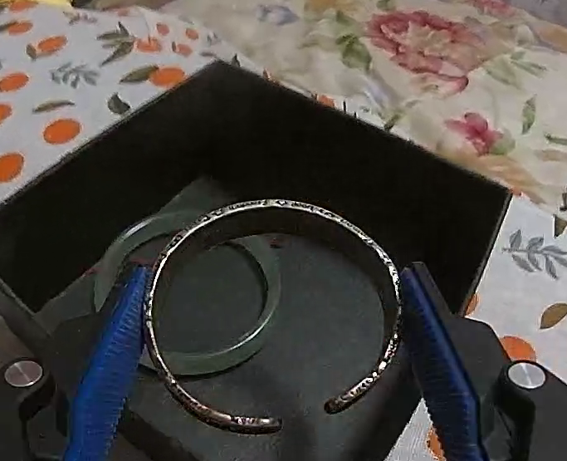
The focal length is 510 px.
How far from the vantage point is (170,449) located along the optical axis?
0.111 metres

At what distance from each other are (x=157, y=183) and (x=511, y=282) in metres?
0.158

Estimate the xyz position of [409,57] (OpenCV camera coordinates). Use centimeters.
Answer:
(23.6, -31.4, 88.7)

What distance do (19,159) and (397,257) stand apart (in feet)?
0.612

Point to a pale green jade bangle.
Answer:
[243,346]

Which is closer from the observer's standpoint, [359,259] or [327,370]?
[359,259]

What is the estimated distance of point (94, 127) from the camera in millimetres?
253

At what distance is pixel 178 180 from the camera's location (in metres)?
0.216

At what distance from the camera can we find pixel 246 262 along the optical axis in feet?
0.670

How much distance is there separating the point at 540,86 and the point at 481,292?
33.26 inches

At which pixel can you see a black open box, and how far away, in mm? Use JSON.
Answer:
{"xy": [77, 193], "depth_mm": 166}

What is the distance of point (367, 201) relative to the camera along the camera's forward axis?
0.195 meters

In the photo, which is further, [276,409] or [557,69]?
[557,69]

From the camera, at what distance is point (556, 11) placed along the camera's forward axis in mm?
1613

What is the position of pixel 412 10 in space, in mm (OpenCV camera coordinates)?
(292, -482, 1039)

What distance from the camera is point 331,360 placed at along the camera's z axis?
18.0 centimetres

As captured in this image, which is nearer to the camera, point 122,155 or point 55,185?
point 55,185

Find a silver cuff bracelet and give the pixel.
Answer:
(303, 209)

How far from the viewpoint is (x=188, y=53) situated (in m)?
0.613

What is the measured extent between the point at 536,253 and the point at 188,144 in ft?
0.547
